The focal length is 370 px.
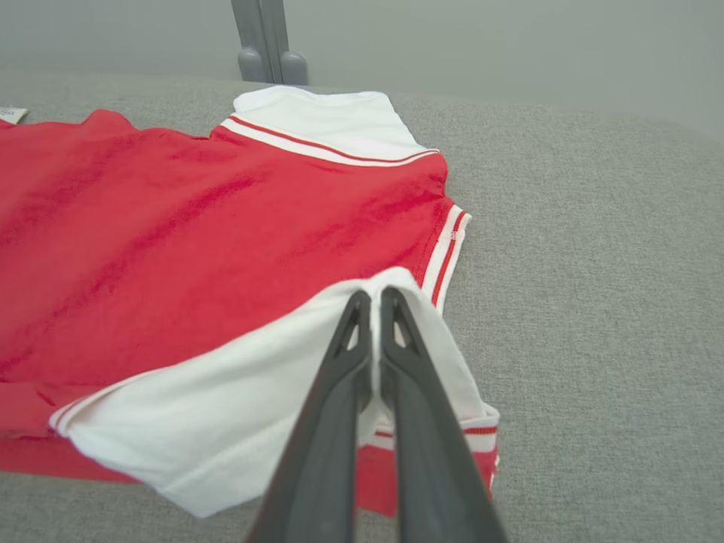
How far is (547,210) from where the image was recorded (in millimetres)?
265

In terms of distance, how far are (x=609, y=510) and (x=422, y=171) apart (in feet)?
0.702

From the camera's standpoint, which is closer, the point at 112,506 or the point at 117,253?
the point at 112,506

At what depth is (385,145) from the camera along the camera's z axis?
28.2cm

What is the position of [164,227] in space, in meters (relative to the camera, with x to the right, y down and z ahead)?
(-0.122, -0.027, 0.228)

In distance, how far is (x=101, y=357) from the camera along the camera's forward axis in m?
0.189

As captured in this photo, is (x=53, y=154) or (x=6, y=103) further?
(x=6, y=103)

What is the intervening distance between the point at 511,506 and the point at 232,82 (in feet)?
1.259

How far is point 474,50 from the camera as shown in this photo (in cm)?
54.8

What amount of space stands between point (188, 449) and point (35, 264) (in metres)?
0.181

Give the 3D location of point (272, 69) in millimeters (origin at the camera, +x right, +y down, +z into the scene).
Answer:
(-146, -332, 602)

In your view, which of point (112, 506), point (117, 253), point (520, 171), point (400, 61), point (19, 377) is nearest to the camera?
point (112, 506)

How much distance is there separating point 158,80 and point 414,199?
10.56 inches

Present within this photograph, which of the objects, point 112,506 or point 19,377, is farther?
point 19,377

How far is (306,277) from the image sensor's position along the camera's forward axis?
219mm

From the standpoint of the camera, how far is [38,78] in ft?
1.061

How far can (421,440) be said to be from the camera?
6.3 cm

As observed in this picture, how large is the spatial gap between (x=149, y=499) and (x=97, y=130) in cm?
24.3

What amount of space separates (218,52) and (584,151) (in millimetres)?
557

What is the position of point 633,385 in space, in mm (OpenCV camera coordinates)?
(151, 64, 205)

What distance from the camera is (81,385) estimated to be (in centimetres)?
18.1

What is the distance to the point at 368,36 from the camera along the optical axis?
54.5 centimetres

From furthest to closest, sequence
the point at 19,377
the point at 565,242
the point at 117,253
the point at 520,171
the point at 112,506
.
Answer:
the point at 520,171 → the point at 565,242 → the point at 117,253 → the point at 19,377 → the point at 112,506
